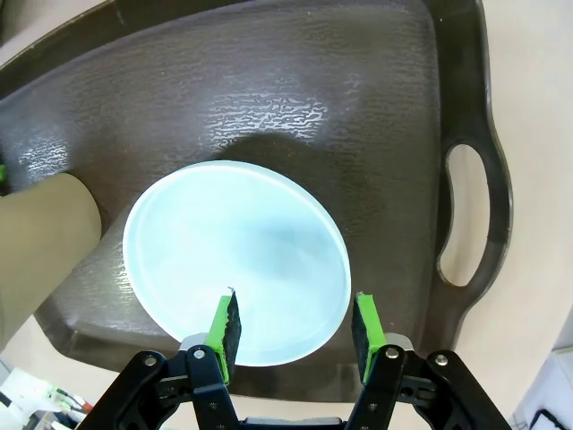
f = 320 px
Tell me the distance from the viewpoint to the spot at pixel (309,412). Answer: 0.284 m
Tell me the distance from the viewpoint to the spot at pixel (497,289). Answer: 0.195 m
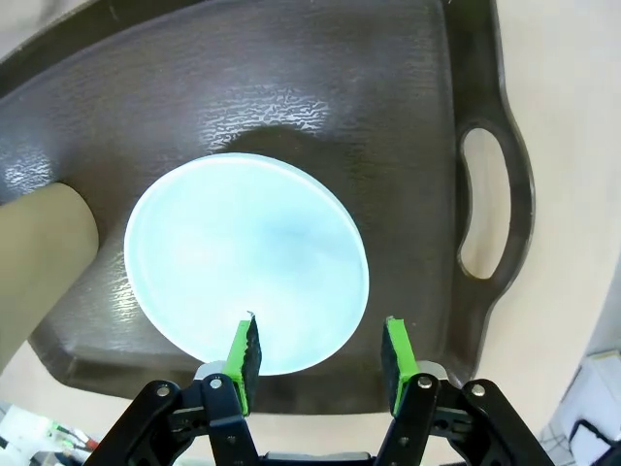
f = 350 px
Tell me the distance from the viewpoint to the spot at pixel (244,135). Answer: 0.178 m
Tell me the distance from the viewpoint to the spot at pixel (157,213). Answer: 0.142 m
